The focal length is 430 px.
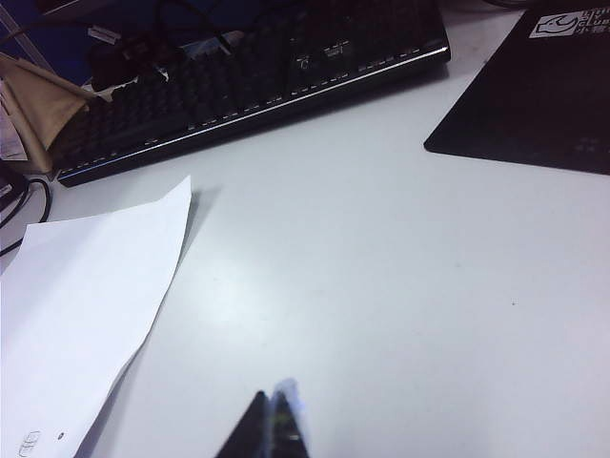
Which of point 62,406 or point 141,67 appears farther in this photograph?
point 141,67

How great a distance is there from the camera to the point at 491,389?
0.606ft

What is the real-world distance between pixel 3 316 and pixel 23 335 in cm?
4.6

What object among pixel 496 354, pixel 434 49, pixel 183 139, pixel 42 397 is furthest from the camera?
pixel 183 139

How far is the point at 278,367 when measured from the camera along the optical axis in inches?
9.04

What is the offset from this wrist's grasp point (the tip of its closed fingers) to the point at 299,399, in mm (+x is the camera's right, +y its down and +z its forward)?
(4, 47, 117)

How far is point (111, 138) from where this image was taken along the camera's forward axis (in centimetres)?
44.7

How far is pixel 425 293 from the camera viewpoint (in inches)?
9.00

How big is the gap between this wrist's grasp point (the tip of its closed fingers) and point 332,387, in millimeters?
124

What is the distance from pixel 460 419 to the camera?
0.181m

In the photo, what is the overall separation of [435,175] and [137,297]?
0.225m

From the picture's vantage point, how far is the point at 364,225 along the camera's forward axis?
0.280 metres

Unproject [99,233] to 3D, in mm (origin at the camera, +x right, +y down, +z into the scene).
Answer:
(-191, 5, 395)

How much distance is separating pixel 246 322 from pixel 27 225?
33.0cm

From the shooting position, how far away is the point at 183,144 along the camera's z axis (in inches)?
16.92

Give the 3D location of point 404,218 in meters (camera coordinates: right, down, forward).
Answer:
(0.059, -0.005, 0.271)

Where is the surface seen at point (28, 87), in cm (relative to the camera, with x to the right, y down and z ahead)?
(-32.0, -15.9, 49.3)

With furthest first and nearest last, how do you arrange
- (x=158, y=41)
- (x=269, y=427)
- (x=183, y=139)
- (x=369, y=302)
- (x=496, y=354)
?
(x=158, y=41), (x=183, y=139), (x=369, y=302), (x=496, y=354), (x=269, y=427)

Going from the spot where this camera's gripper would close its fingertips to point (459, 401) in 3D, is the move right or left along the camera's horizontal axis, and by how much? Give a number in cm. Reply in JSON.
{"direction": "right", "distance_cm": 7.3}

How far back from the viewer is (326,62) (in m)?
0.383

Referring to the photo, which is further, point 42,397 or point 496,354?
point 42,397

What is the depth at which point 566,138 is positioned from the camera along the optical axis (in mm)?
267

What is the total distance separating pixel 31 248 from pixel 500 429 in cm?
43.0

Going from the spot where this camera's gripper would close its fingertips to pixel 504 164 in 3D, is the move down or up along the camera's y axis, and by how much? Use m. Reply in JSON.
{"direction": "up", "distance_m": 0.077}

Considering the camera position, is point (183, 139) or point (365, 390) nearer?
point (365, 390)

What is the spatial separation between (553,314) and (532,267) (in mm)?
28

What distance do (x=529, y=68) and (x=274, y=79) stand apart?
210mm
